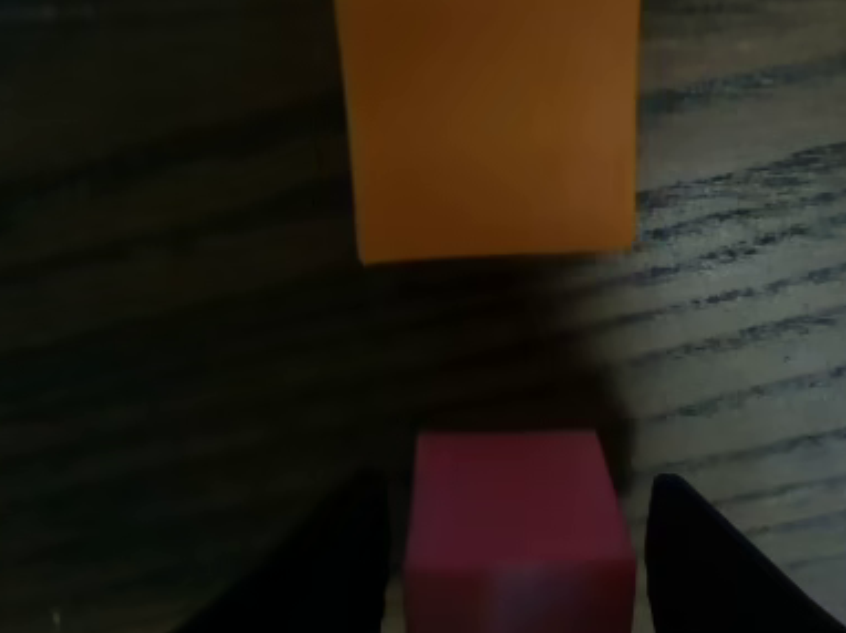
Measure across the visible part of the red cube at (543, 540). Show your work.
True size: about 2.5 cm
Opposite edges: (408, 540), (630, 540)
Size in the image = 630 - 408 = 222 px
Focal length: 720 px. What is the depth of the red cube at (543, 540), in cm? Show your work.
Depth = focal length * true size / size in the image = 720 * 2.5 / 222 = 8.1 cm
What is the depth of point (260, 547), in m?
0.105
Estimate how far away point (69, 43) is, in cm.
8.3
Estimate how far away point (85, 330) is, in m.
0.093
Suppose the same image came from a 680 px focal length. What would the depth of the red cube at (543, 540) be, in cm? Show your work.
Depth = focal length * true size / size in the image = 680 * 2.5 / 222 = 7.7 cm
